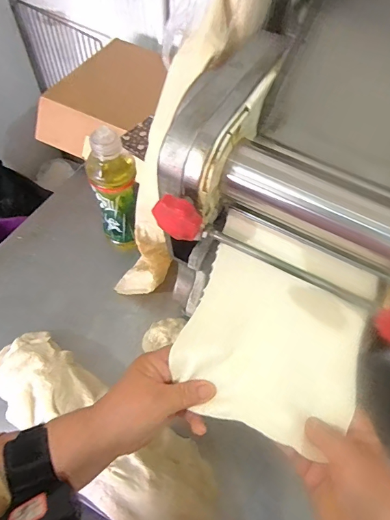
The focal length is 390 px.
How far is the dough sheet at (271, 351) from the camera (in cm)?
37.8
